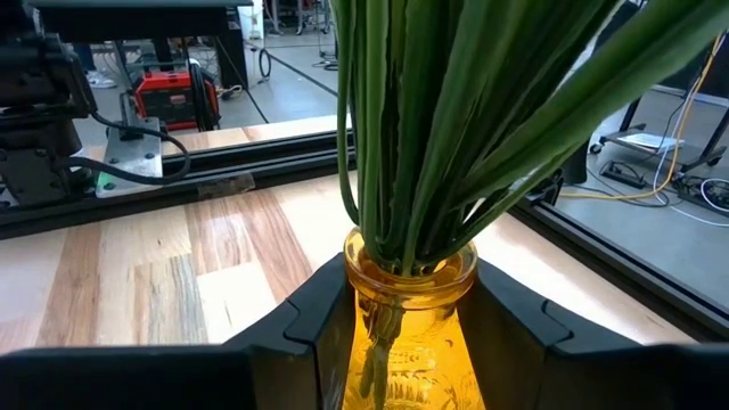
Is the surface at (165, 298) nearer to the point the photo was taken from than the surface at (513, 120)?
A. No B. Yes
Answer:
A
How far is the surface at (165, 298) from the surface at (375, 98)?
A. 537 mm B. 809 mm C. 237 mm D. 357 mm
Answer:
C
What's the as-the-crow-flies distance from the surface at (641, 331) to the surface at (523, 367)?
A. 238 mm B. 850 mm C. 450 mm D. 126 mm
Answer:
A
I want to know how far the surface at (542, 46) is from the surface at (373, 42).
A. 29 mm B. 19 mm
Answer:
A
I'd like the distance from the camera to the surface at (373, 42).
A. 128 mm B. 486 mm C. 249 mm D. 65 mm
Answer:
D
Depth of the surface at (542, 46) from the viewer?
A. 39 mm B. 63 mm
Answer:
B
Please identify which of the surface at (523, 367) and the surface at (641, 331) is nearest the camera.
A. the surface at (641, 331) B. the surface at (523, 367)
Answer:
B
What distance separates the surface at (375, 98) from the camera?
A. 71 mm B. 17 mm C. 35 mm D. 8 mm
Answer:
A
